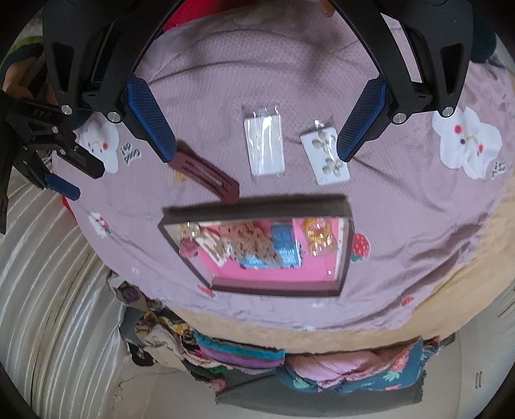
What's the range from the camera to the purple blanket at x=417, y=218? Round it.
around 23 centimeters
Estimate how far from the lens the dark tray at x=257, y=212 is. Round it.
around 26 centimeters
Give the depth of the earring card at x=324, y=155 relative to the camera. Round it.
around 20 centimeters
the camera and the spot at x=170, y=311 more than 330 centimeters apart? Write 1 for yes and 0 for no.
0
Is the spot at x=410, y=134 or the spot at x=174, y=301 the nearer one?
the spot at x=410, y=134
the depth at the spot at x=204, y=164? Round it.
around 25 centimeters
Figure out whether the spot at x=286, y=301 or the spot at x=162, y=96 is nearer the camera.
the spot at x=162, y=96
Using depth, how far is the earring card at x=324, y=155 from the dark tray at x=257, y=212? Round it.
around 11 centimeters
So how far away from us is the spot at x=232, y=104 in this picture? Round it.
around 19 centimeters
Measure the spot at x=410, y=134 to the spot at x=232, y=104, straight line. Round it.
around 21 centimeters
